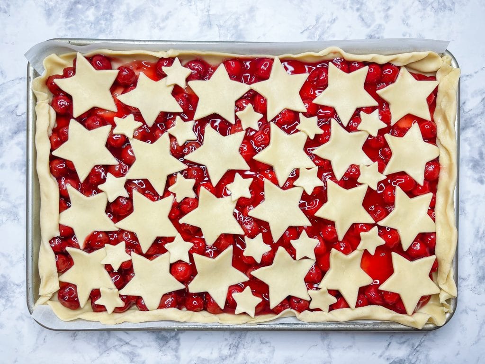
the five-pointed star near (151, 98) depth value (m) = 0.545
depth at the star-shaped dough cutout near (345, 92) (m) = 0.547
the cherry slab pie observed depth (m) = 0.547
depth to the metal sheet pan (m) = 0.552
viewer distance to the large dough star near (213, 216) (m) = 0.546
